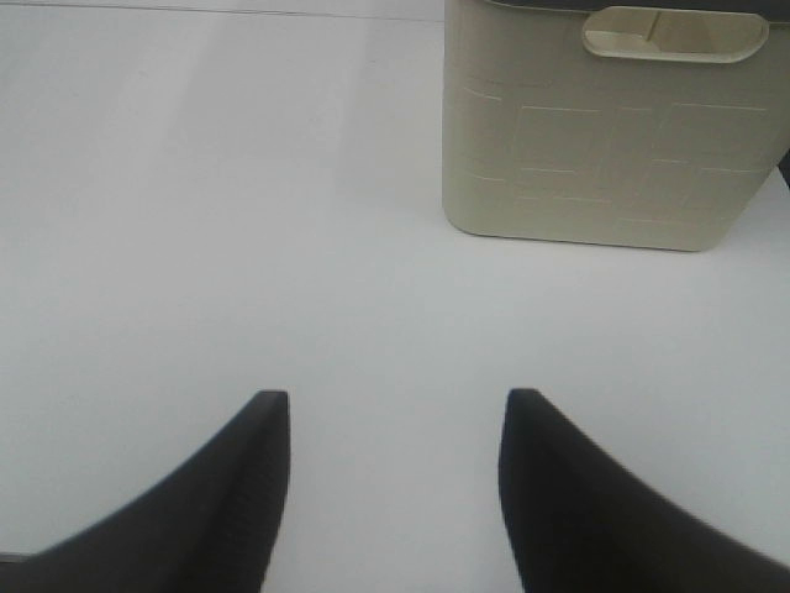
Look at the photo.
Ignoring sideways offset, the beige bin seen at (611,122) is ahead of the fingertips along the approach axis by 0.248 metres.
The vertical component of the beige bin seen at (611,122)'s offset from the gripper axis, in the wrist image, is 0.028 metres up.
The beige bin seen at (611,122) lies to the gripper's right.
